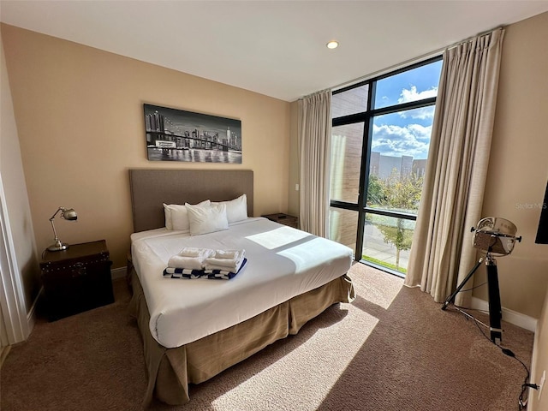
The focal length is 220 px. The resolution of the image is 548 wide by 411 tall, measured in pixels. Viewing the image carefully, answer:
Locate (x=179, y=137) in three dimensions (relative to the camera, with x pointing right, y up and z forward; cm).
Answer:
(-124, 89, 289)

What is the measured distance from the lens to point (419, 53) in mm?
2301

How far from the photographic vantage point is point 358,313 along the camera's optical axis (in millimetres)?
2160

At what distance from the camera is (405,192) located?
2789 millimetres

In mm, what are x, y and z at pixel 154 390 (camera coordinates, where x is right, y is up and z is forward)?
(-696, -1081, 1281)

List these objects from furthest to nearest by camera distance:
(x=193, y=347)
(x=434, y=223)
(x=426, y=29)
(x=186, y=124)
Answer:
(x=186, y=124)
(x=434, y=223)
(x=426, y=29)
(x=193, y=347)

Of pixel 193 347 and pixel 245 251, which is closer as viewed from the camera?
pixel 193 347

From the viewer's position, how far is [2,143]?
1.75m

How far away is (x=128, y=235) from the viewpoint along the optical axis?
2734 mm

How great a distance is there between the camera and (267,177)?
3.93 m

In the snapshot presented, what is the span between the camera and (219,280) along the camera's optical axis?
1554 mm

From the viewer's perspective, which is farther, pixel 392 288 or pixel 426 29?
pixel 392 288

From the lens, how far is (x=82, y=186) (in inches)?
94.5

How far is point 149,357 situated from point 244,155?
280cm

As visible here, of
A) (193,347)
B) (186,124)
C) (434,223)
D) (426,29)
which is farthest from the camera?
(186,124)

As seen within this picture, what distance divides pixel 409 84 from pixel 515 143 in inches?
49.6

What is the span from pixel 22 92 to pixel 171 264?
87.3 inches

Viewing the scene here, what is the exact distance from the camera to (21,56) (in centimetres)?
201

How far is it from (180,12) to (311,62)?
1432 mm

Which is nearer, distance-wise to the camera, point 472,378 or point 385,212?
point 472,378

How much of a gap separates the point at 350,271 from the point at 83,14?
12.6ft

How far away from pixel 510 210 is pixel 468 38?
1.63 m

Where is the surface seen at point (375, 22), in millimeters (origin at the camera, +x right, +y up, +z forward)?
(855, 1541, 1853)
